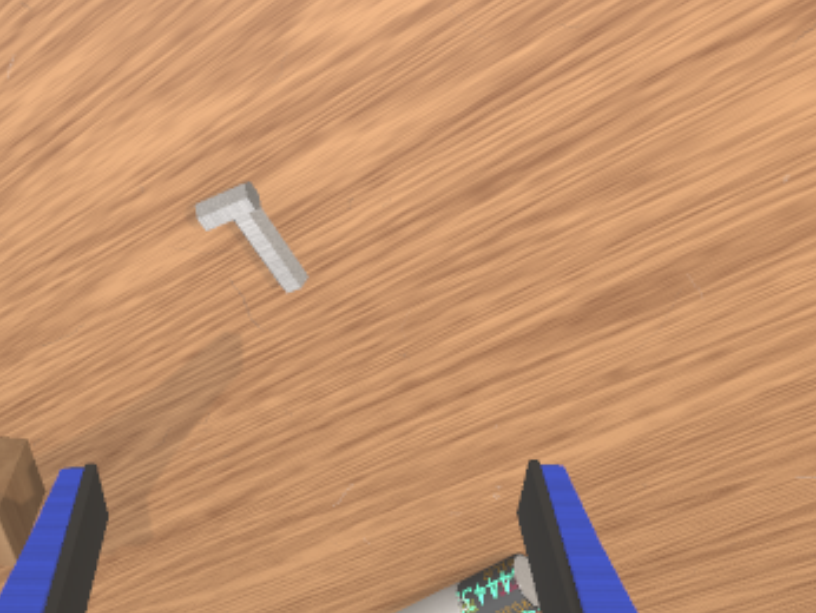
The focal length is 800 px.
Prompt: how much further forward from the gripper tips to the hex key
[cm] Round it. Write numbers in words.
Response: Nine centimetres.

Prompt: In order to align with the hex key, should the arm translate left or right?
Response: Left.

Prompt: How much approach distance remains between the fingertips and point (x=305, y=62), in cm? Round it. Write numbers in words.
Response: Ten centimetres.

Prompt: Does the extended centerline of the gripper come within 2 centimetres of point (x=305, y=62)? Yes or no?
Response: No.

